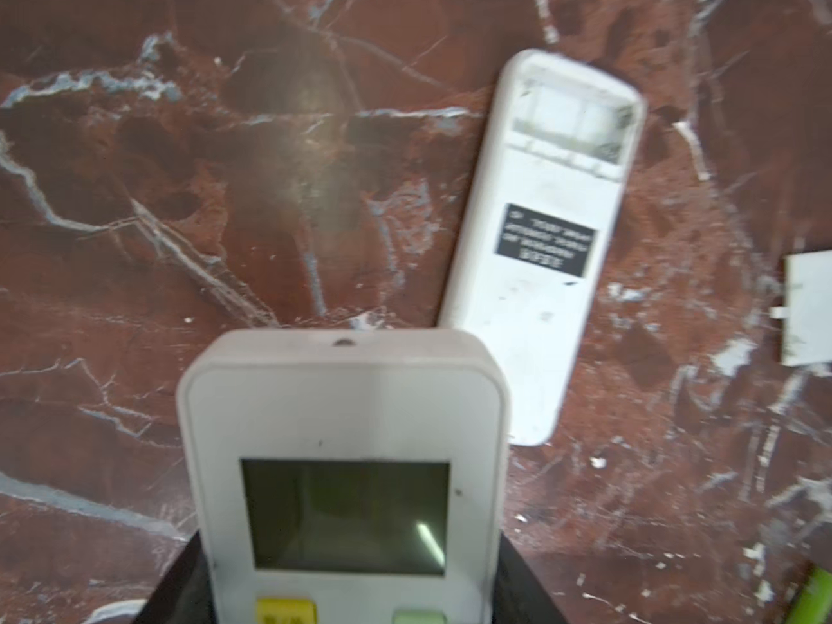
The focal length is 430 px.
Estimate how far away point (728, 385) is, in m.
0.20
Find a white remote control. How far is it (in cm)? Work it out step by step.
Position in the image: (563, 132)
Endpoints: (461, 228), (601, 268)
Apparent size = √((601 − 461)² + (268 − 228)²) = 146 px
True size ≈ 5.5 cm
Distance from the camera = focal length × true size ÷ apparent size = 430 × 5.5 ÷ 146 = 16.2 cm
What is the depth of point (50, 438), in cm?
15.6
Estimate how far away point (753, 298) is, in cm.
19.7
